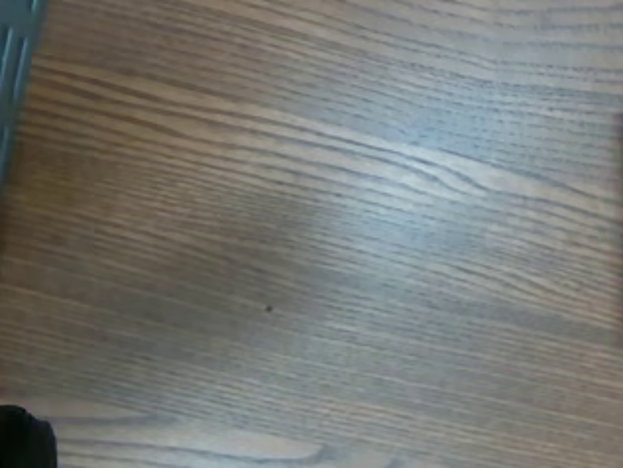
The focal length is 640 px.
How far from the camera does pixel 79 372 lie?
12.85 inches

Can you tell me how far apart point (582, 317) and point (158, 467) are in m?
0.236

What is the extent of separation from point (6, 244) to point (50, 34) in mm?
103

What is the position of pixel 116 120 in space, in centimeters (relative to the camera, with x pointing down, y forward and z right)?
(-5.5, 31.4, -9.4)

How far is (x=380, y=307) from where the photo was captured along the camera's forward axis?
1.083 ft

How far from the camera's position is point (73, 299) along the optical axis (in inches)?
12.69

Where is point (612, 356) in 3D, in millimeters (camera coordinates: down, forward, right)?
(67, 340, 164)

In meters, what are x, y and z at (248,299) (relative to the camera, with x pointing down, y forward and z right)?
(0.033, 0.326, -0.031)

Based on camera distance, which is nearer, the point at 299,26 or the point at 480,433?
the point at 299,26

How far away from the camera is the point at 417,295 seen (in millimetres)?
330

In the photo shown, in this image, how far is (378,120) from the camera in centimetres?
31.9

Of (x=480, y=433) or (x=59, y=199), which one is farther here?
(x=480, y=433)

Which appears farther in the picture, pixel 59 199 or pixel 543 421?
pixel 543 421

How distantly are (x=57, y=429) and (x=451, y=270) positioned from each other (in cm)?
21.5

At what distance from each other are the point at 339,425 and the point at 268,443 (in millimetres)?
38

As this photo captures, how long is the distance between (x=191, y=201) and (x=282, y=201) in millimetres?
44

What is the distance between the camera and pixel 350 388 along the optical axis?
33.4 centimetres

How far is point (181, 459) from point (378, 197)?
0.550 feet

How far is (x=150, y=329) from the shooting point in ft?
1.068

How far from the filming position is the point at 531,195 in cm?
32.8

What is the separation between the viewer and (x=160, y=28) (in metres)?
0.310
